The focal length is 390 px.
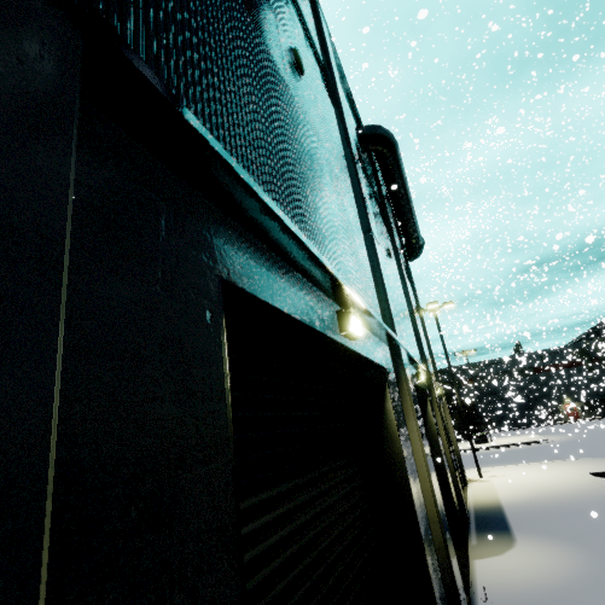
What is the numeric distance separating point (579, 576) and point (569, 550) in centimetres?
173

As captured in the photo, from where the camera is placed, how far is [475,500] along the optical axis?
16.5 metres

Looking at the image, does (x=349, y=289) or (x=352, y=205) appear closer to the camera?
(x=349, y=289)

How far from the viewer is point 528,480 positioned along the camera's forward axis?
19170 millimetres

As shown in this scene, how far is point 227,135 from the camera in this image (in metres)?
2.73

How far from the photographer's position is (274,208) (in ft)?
8.10

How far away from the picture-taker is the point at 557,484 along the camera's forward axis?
678 inches

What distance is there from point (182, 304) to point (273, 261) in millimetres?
1294

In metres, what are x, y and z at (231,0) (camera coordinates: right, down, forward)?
(-0.69, -2.94, 3.66)

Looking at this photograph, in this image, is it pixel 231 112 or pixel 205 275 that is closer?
pixel 205 275

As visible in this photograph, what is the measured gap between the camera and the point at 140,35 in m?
1.97

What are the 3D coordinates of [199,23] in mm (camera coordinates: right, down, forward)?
(-755, -2056, 2768)

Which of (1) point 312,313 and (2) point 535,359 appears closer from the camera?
(1) point 312,313

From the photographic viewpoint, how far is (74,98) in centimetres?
113

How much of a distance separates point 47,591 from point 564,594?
997 cm

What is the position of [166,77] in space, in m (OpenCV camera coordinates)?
(-0.76, -1.26, 2.11)

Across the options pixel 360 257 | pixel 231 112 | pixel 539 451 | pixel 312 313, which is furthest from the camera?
pixel 539 451

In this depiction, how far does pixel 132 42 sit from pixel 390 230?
15.7m

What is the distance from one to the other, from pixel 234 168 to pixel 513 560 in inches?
456

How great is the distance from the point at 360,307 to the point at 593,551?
383 inches

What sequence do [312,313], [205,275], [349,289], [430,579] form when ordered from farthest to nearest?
[430,579] > [349,289] > [312,313] > [205,275]

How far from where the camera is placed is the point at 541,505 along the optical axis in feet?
46.8

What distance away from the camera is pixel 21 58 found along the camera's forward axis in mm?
986
